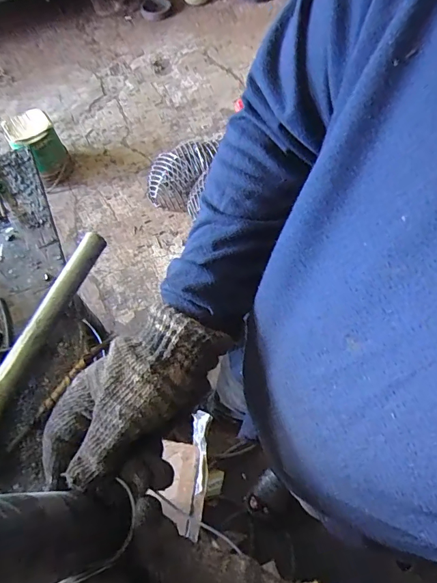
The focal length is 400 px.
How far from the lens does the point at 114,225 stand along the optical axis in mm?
1533

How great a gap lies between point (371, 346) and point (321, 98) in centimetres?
16.1

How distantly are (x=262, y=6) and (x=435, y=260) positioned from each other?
2527 mm

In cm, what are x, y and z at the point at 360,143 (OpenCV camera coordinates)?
(7.0, -7.3, 20.1)

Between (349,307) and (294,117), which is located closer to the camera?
(349,307)

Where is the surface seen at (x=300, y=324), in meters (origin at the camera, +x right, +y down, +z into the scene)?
(0.053, 0.021, 0.264)

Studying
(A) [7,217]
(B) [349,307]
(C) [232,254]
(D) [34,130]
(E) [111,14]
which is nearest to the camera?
(B) [349,307]

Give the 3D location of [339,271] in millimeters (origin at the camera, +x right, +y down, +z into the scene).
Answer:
(69, -11, 233)

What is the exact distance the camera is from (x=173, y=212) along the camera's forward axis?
1.560 metres

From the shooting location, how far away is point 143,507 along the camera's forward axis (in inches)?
11.01

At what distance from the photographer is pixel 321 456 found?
10.23 inches

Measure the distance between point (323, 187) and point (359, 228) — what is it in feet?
0.096

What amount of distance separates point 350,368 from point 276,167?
0.163 meters

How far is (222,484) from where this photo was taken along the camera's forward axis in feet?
3.736

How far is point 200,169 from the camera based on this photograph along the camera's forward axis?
1544 millimetres

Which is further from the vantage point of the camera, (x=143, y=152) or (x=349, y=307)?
(x=143, y=152)

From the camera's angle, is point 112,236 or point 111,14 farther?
point 111,14

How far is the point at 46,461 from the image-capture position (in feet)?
0.956

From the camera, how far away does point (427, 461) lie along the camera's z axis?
7.76 inches

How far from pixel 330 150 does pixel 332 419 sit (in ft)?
0.512

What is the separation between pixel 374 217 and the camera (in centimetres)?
20.6

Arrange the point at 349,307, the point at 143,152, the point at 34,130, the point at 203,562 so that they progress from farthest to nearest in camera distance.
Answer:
the point at 143,152 → the point at 34,130 → the point at 203,562 → the point at 349,307

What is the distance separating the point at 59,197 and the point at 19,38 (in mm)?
819
